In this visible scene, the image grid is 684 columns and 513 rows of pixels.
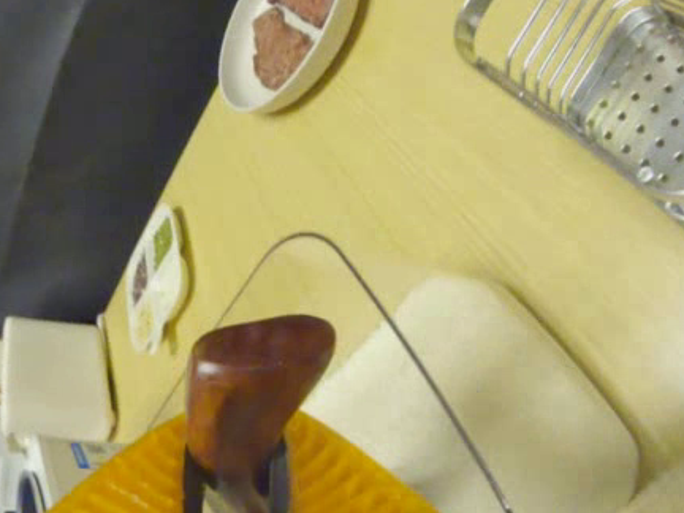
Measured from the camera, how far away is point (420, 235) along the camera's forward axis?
29.6 centimetres

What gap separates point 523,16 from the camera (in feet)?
0.81

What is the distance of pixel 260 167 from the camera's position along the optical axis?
0.46 meters

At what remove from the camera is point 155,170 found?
27.33 inches

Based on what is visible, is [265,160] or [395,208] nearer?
[395,208]

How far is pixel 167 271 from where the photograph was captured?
555mm

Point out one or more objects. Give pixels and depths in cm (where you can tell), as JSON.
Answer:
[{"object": "wire holder", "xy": [659, 67]}, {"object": "spoon", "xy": [247, 393], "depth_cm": 9.0}]

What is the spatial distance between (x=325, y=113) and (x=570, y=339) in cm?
27.2

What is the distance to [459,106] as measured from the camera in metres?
0.28

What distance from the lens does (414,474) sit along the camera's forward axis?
24.4 cm

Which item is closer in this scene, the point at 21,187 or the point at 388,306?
the point at 388,306

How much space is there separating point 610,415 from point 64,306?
2.782 feet

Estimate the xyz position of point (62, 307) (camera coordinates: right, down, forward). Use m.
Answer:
(-0.477, 0.112, 0.792)

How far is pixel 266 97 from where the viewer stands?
0.44 metres

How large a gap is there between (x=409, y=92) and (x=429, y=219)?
0.325ft

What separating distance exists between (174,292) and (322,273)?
0.24 meters

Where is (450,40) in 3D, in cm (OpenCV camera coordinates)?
(7.5, -15.0, 29.3)
